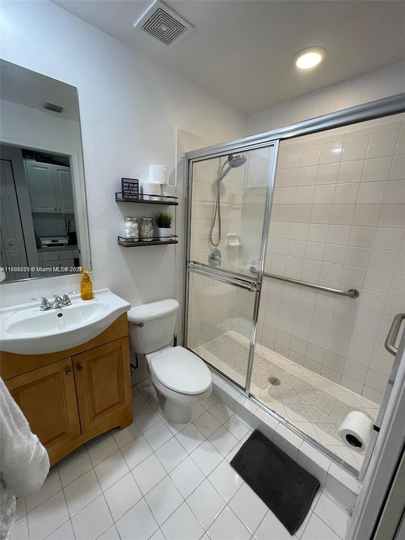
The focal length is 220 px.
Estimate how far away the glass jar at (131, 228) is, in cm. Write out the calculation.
Edge pixels: (131, 217), (131, 239)
Actual span ~ 15.0 cm
Span in pixels = 239 - 217 = 22 px
Distance = focal length * actual span / span in pixels = 220 * 15.0 / 22 = 150.0 cm
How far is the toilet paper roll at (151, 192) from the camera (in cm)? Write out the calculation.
Edge pixels: (141, 191), (161, 191)
Actual span ~ 12.8 cm
Span in pixels = 161 - 141 = 20 px
Distance = focal length * actual span / span in pixels = 220 * 12.8 / 20 = 140.8 cm
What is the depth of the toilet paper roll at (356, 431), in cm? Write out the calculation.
Edge pixels: (366, 414), (347, 446)
Actual span ~ 17.8 cm
Span in pixels = sqrt((366 - 347)**2 + (446 - 414)**2) = 37 px
Distance = focal length * actual span / span in pixels = 220 * 17.8 / 37 = 105.8 cm
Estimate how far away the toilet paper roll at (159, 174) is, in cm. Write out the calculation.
Edge pixels: (158, 164), (158, 184)
Actual span ~ 13.1 cm
Span in pixels = 184 - 164 = 20 px
Distance = focal length * actual span / span in pixels = 220 * 13.1 / 20 = 144.1 cm
